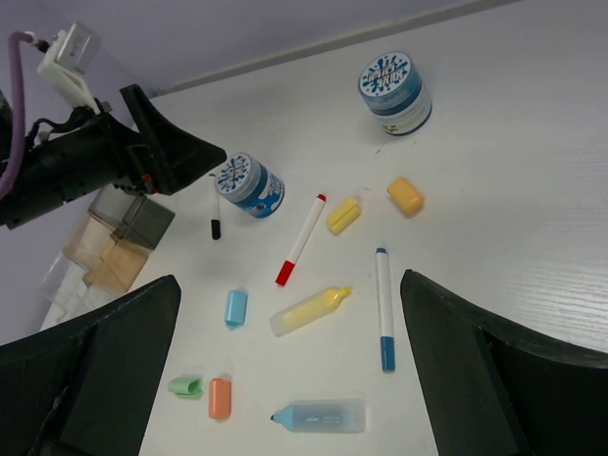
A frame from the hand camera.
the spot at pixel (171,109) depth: 819 mm
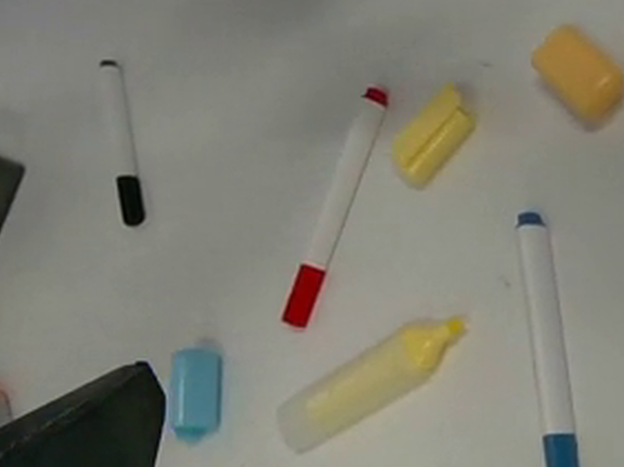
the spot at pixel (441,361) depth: 373 mm
